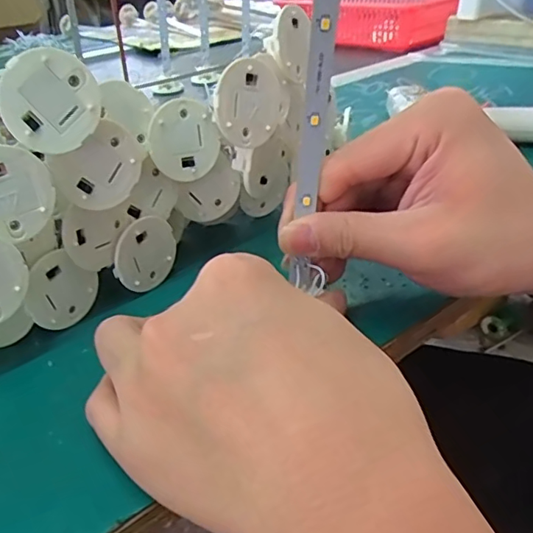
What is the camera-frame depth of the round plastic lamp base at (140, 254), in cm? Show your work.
Edge pixels: (145, 216), (144, 292)
True span parallel to the image plane ≈ 3.9 cm
Span in the image = √((145 - 144)² + (292 - 216)²) = 76 px
Focal length ≈ 530 px
Depth = focal length × true span / span in the image = 530 × 3.9 / 76 = 27.2 cm
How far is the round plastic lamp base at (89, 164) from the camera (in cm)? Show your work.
Edge pixels: (59, 193), (137, 140)
True span parallel to the image plane ≈ 4.1 cm
Span in the image = √((137 - 59)² + (193 - 140)²) = 94 px
Depth = focal length × true span / span in the image = 530 × 4.1 / 94 = 23.1 cm
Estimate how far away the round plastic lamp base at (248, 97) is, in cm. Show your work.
Edge pixels: (248, 57), (248, 148)
True span parallel to the image plane ≈ 4.2 cm
Span in the image = 148 - 57 = 91 px
Depth = focal length × true span / span in the image = 530 × 4.2 / 91 = 24.5 cm
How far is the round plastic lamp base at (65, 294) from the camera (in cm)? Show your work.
Edge pixels: (60, 248), (60, 330)
True span parallel to the image plane ≈ 3.9 cm
Span in the image = 330 - 248 = 82 px
Depth = focal length × true span / span in the image = 530 × 3.9 / 82 = 25.2 cm
